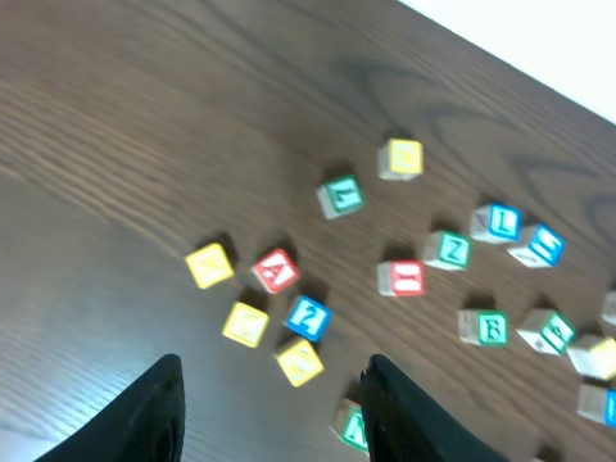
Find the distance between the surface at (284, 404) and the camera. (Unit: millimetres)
~377 millimetres
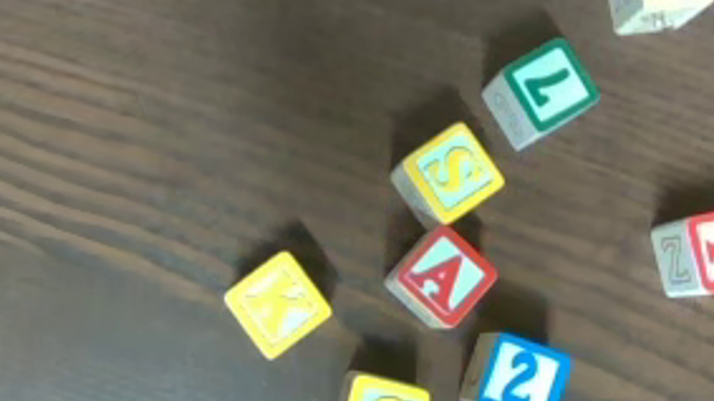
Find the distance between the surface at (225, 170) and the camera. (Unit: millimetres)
~339 millimetres
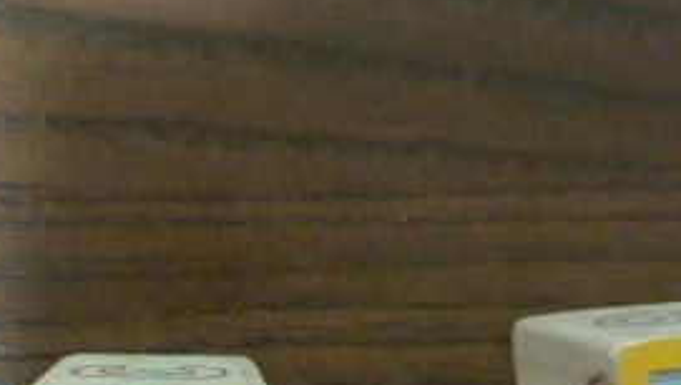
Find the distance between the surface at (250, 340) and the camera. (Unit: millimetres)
~124 millimetres
